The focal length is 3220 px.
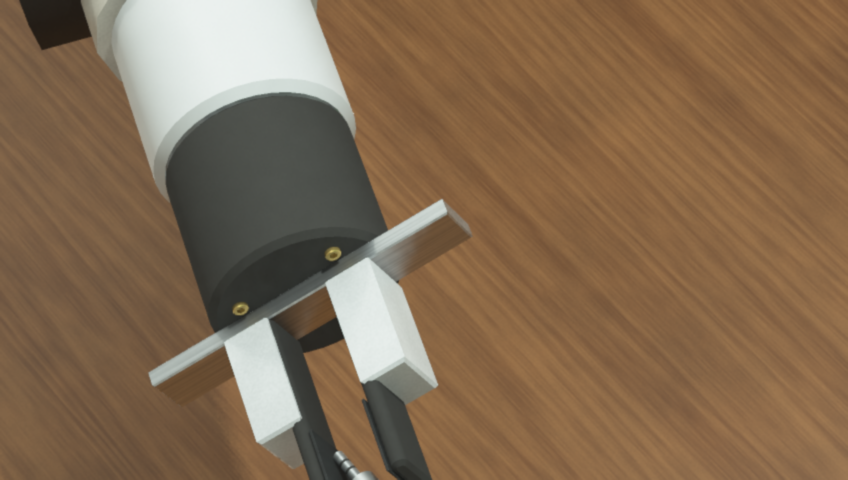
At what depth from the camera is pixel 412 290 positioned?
49.51 inches

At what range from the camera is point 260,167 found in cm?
98.6

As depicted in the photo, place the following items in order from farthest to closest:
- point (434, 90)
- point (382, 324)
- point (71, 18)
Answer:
point (434, 90), point (71, 18), point (382, 324)

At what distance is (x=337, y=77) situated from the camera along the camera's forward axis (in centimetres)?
103.1

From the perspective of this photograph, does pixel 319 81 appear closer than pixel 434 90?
Yes

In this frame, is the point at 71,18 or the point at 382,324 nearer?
the point at 382,324

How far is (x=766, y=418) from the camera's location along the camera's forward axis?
3.960 feet

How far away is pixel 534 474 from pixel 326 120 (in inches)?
9.78

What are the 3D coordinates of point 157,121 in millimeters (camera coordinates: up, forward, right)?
(37, 1016, -84)

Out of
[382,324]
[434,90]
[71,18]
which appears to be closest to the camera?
[382,324]

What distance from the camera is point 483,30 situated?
131.6cm

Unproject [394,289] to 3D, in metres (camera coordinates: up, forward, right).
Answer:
(-0.015, 0.983, -0.009)

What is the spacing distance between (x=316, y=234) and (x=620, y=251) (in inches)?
11.89

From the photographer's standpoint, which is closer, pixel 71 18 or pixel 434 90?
pixel 71 18

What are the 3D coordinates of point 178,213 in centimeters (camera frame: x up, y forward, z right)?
(0.8, 100.8, -7.7)

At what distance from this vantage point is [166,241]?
4.218 ft

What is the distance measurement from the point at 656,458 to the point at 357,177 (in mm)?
254

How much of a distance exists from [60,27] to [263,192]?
141mm

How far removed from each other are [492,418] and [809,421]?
0.120 metres

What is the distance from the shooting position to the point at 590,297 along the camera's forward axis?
49.00 inches

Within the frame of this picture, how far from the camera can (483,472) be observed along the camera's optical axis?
121.2cm

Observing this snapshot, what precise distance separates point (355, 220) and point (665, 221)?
0.300 meters

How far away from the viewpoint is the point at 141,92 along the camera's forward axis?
40.44 inches
